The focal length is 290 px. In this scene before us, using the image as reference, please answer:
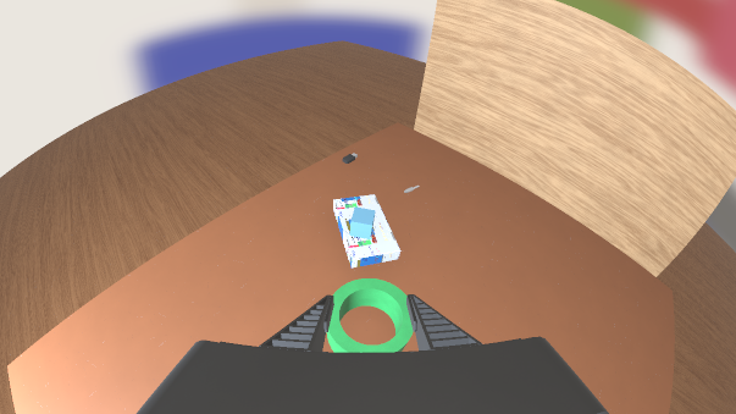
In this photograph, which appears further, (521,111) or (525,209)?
(521,111)

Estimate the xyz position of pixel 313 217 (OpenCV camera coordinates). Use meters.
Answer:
(-0.096, 0.019, 0.499)

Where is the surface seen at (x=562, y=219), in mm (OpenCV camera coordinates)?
(449, 28, 565)

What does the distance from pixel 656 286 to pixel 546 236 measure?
0.36 meters

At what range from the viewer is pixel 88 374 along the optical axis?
8.73 inches

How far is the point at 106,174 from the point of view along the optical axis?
181.2cm

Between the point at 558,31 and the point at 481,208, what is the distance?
471 mm

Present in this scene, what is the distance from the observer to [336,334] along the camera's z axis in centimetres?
30.5

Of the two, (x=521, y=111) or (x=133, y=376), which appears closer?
(x=133, y=376)

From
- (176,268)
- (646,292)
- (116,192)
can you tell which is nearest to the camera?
(176,268)

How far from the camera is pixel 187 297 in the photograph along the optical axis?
35.4 centimetres

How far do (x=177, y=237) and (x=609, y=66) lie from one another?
2.04 meters

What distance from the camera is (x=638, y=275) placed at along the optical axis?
45.1cm

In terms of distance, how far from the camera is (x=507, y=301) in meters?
0.41

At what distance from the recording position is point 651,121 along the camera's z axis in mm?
421

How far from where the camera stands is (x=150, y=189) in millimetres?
1732

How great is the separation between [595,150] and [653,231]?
29.4 cm
